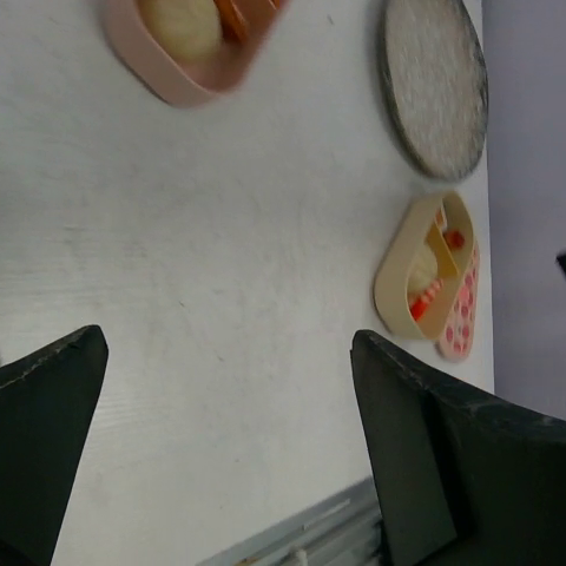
Current distance from fingertips to the tan tray seen at (418, 229)? 42.2 cm
